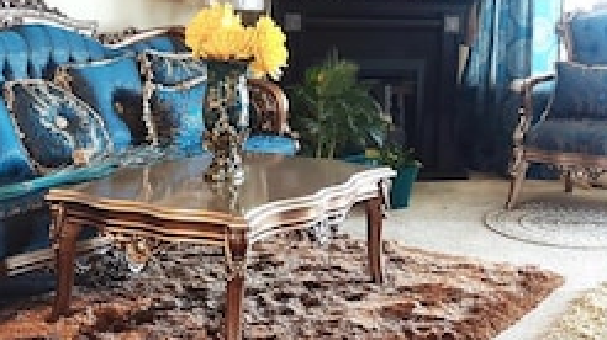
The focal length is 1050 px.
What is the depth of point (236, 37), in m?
3.510
